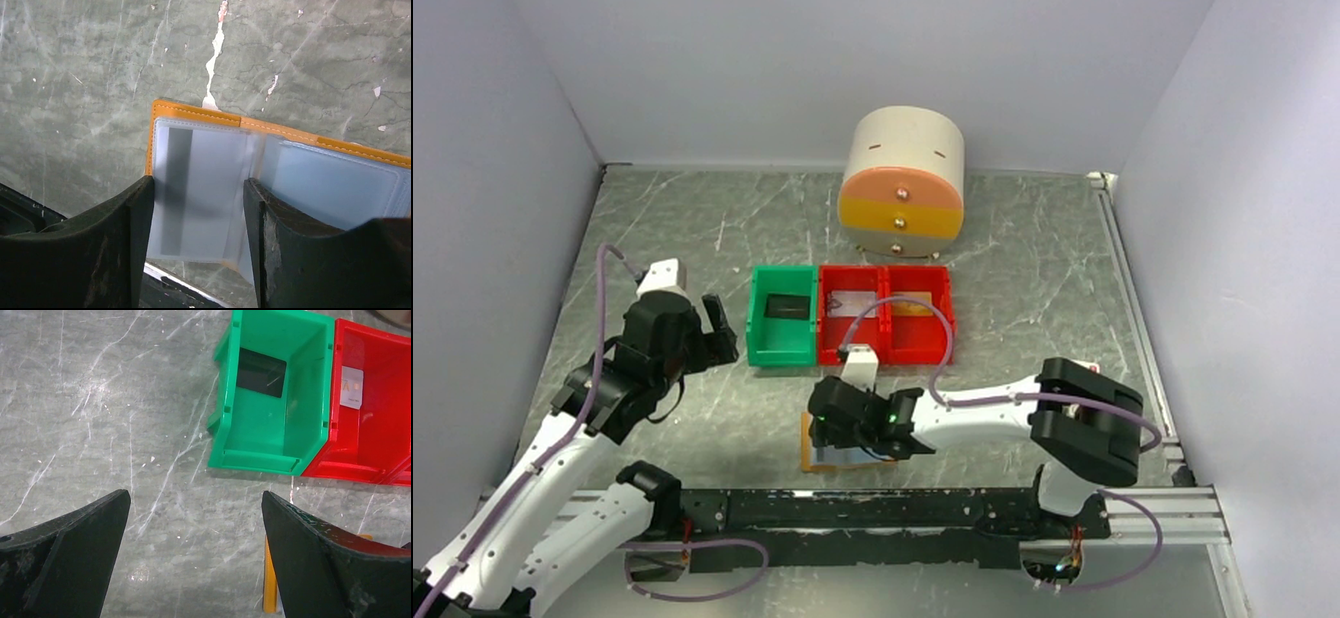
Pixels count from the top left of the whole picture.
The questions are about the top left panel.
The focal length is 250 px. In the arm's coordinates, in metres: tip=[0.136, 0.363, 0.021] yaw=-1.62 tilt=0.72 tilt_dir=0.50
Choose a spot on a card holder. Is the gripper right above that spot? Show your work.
Card holder: at (302, 138)
Where the gripper would land: (204, 180)
Offset right in the picture ~ 0.051 m
Offset up in the picture ~ 0.028 m
Picture right, in the arm's axes = (cos(yaw), sin(yaw)) = (cos(-1.62), sin(-1.62)) = (-0.049, -0.999)
Picture up, in the arm's axes = (-sin(yaw), cos(yaw)) = (0.999, -0.049)
Move = offset right * picture right + offset up * picture up = 0.051 * (-0.049, -0.999) + 0.028 * (0.999, -0.049) = (0.025, -0.052) m
Goal = tip + move = (0.136, 0.363) + (0.025, -0.052) = (0.161, 0.311) m
Length of the move = sqrt(0.025**2 + (-0.052)**2) = 0.058 m
Lined up (within 0.02 m)? 0.058 >= 0.02, so no
